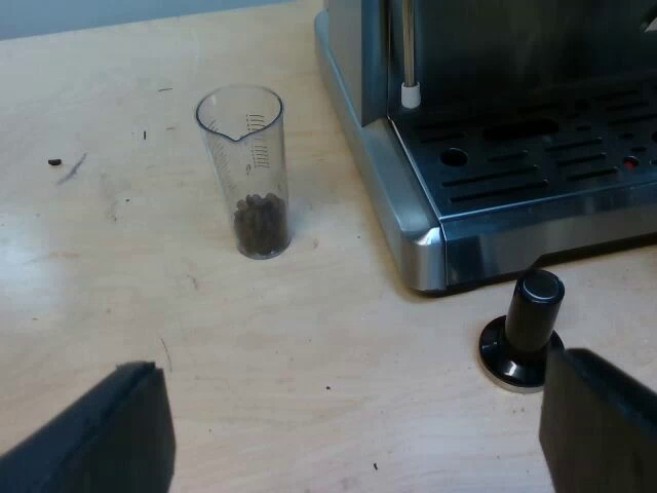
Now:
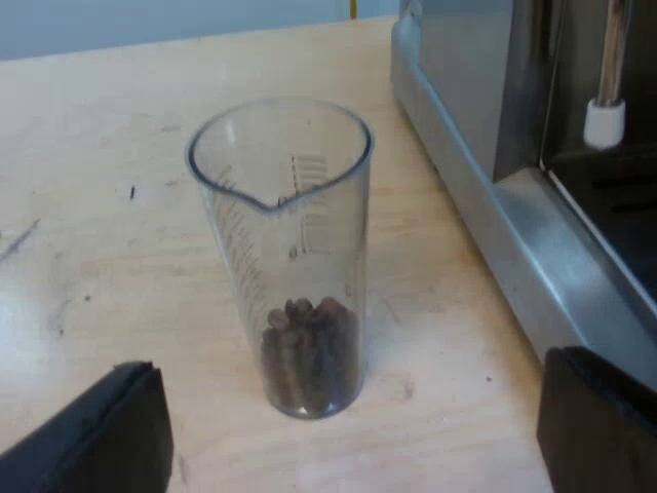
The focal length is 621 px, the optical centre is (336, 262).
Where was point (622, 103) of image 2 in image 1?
[418, 84]
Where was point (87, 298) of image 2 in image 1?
[127, 200]
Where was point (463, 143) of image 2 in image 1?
[349, 103]
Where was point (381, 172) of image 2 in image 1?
[307, 119]
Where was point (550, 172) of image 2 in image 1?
[392, 121]
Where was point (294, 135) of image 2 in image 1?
[246, 105]
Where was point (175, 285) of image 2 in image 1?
[179, 192]
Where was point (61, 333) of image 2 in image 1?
[115, 220]
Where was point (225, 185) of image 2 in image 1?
[212, 129]
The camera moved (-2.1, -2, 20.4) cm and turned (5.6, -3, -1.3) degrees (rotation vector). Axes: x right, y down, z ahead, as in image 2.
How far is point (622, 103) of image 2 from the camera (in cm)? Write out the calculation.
In image 1: (418, 84)
Lens distortion: small
Corrected for the turn = (418, 84) rotated by (-5.6, 3, 1.3) degrees = (452, 149)
Disparity in x = 452 - 622 = -170 px
Pixels from centre = 452 - 336 = 116 px
Depth = (focal length * move right - pixels from centre * move ahead) / disparity = (621 * (-2.1) - 116 * 20.4) / (-170) = (-1304.1 - 2366.4) / (-170) = -3670.5 / (-170) = 21.6 cm
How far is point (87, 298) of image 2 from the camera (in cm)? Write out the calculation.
In image 1: (127, 200)
Lens distortion: small
Corrected for the turn = (127, 200) rotated by (-5.6, 3, 1.3) degrees = (164, 257)
Disparity in x = 164 - 87 = 77 px
Pixels from centre = 164 - 336 = -172 px
Depth = (focal length * move right - pixels from centre * move ahead) / disparity = (621 * (-2.1) - (-172) * 20.4) / 77 = (-1304.1 - (-3508.8)) / 77 = 2204.7 / 77 = 28.6 cm
